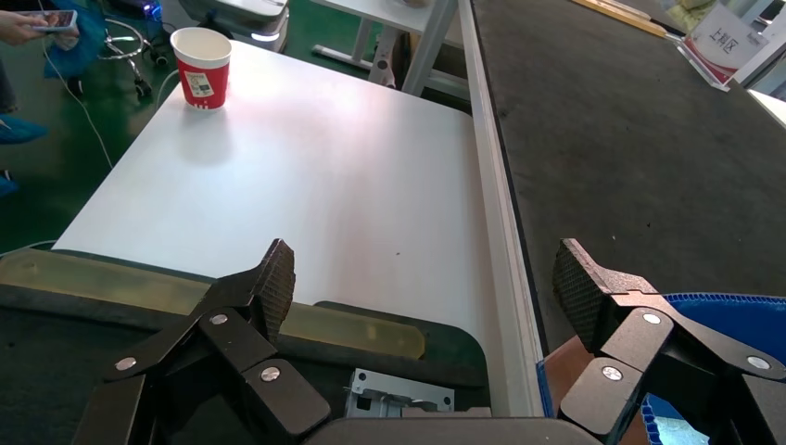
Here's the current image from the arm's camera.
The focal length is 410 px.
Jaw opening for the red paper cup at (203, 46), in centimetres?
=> 7.3 centimetres
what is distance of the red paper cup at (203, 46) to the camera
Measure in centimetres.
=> 63.0 centimetres
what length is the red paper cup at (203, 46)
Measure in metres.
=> 0.124 metres
